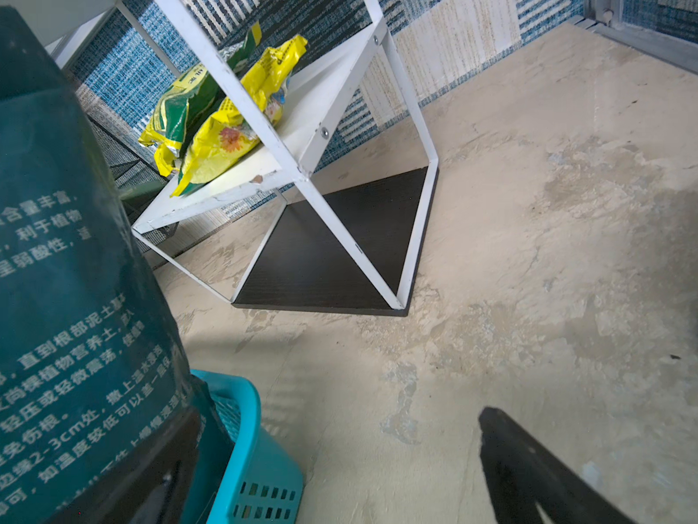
The axial distance from the jaws to the basket at (x=260, y=492) is 0.044 metres.
For the TCP to aim directly at the basket at (x=260, y=492), the required in-plane correction is 0.051 metres left and 0.121 metres down.
